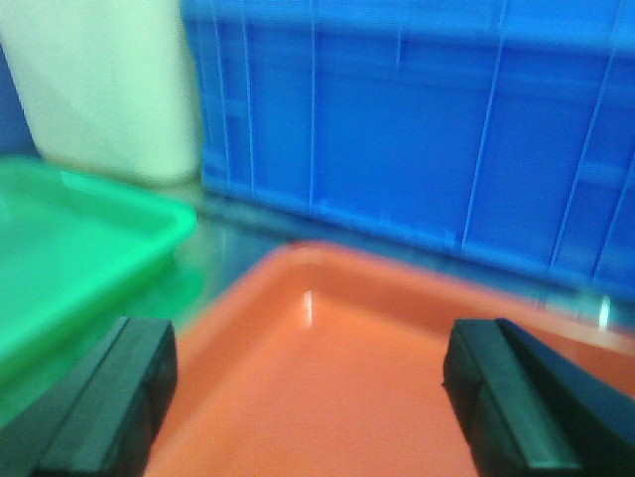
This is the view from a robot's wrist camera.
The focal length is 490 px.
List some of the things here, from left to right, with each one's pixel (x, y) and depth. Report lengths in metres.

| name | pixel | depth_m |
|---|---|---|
| green plastic tray | [73, 245] | 0.410 |
| white plastic container | [103, 86] | 0.481 |
| orange plastic tray | [323, 360] | 0.296 |
| blue plastic crate | [501, 133] | 0.351 |

